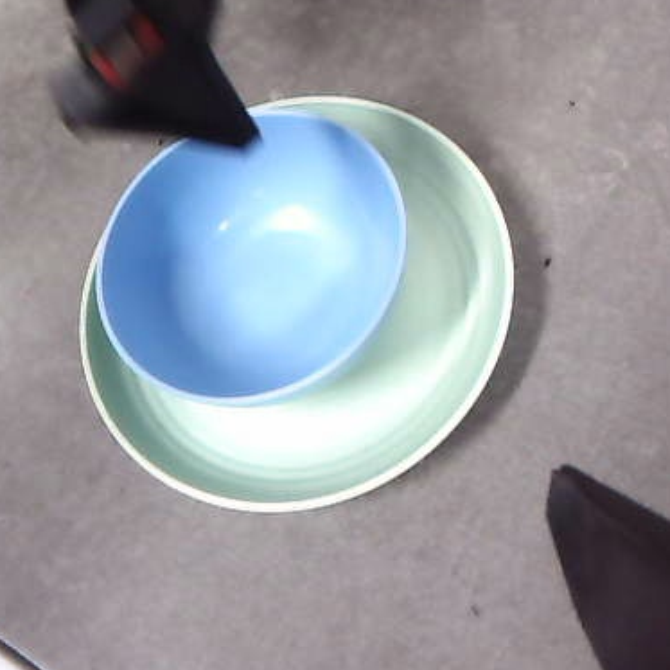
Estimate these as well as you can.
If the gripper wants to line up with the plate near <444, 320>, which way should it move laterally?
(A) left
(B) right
(B)
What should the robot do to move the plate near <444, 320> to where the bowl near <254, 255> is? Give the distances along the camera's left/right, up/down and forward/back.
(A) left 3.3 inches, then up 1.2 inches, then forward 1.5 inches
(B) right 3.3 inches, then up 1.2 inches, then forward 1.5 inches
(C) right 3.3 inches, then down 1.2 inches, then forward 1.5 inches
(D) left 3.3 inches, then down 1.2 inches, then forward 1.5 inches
(A)
